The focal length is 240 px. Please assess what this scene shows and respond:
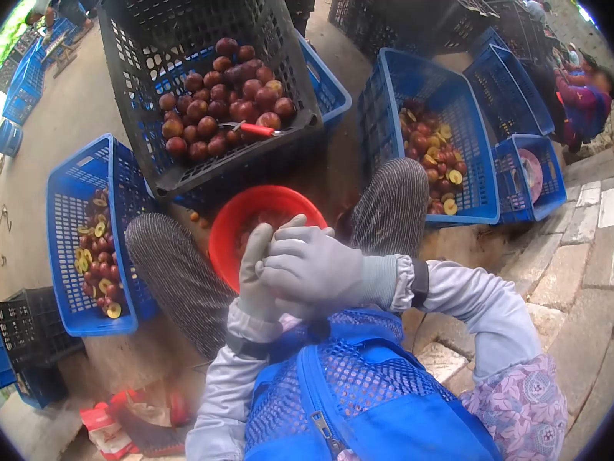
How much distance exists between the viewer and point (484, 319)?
21.2 centimetres

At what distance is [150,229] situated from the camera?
1.045 feet

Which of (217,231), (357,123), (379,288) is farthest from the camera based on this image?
(357,123)

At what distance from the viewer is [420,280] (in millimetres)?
244

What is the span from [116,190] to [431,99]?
3.700ft

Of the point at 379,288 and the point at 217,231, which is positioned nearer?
the point at 379,288

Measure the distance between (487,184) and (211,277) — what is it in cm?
81.3

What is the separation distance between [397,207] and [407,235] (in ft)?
0.160

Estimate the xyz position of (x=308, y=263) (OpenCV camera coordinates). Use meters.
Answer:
(0.002, 0.033, 0.238)

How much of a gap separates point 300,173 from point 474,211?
0.617m

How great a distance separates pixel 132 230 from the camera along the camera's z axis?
31.1cm

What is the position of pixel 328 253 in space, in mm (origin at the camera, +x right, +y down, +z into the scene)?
(22, 24, 242)

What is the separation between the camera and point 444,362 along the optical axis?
0.523 metres

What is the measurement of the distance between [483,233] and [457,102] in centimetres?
57.6

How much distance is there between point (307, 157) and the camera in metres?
0.727

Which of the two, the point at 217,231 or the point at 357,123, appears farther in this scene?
the point at 357,123

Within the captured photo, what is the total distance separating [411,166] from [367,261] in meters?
0.194

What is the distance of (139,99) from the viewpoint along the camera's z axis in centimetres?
34.7

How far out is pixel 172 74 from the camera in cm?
46.4

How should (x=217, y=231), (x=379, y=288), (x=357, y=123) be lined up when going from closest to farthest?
(x=379, y=288) < (x=217, y=231) < (x=357, y=123)

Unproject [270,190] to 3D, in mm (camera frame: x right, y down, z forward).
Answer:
(-87, -94, 546)

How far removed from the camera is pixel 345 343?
21.4cm
